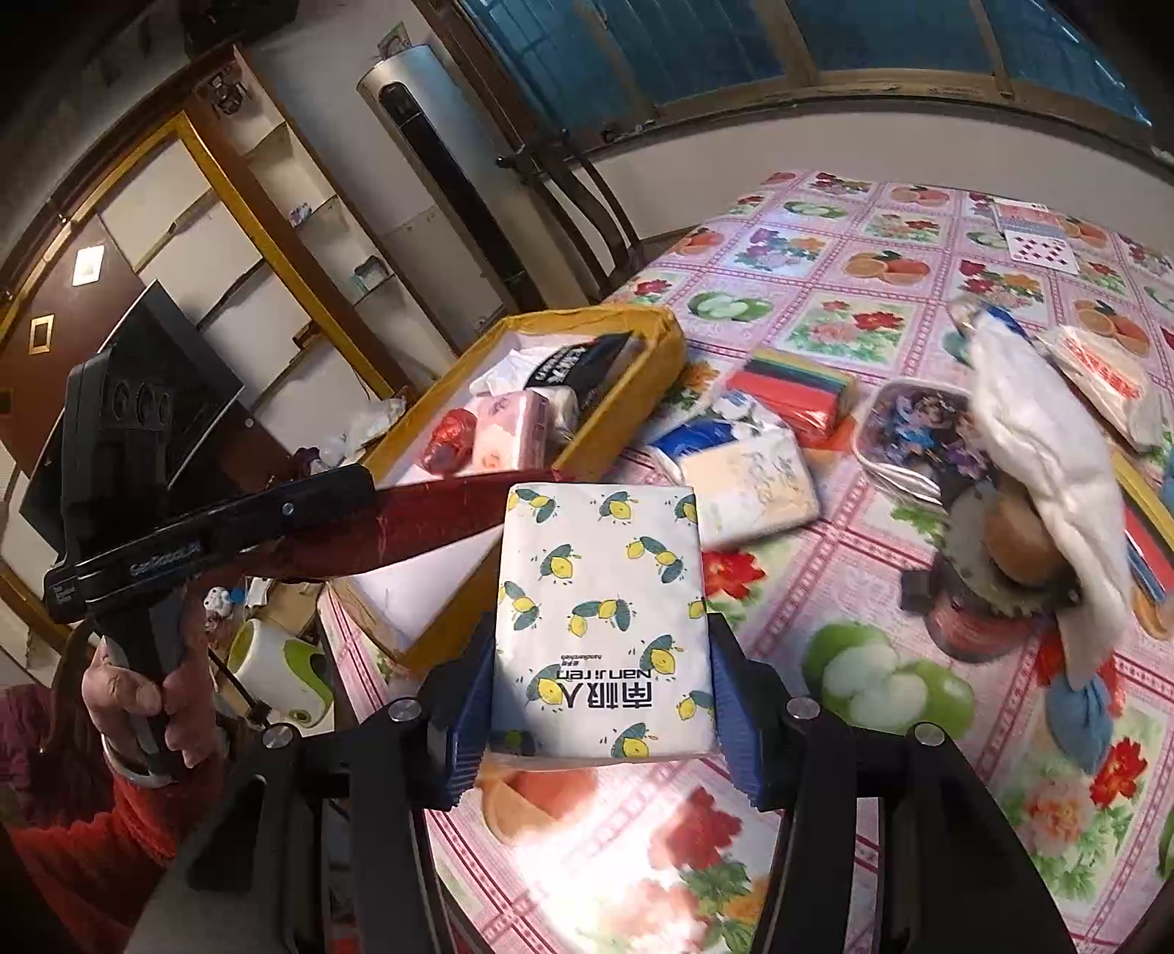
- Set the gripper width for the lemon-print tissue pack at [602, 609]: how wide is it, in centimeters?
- Looks like 5.1 centimeters.
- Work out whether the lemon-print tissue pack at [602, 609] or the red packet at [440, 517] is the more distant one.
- The farther one is the red packet.
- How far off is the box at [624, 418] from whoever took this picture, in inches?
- 11.9 inches from the camera.
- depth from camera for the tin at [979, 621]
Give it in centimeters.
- The tin at [979, 621] sits about 11.7 centimeters away.
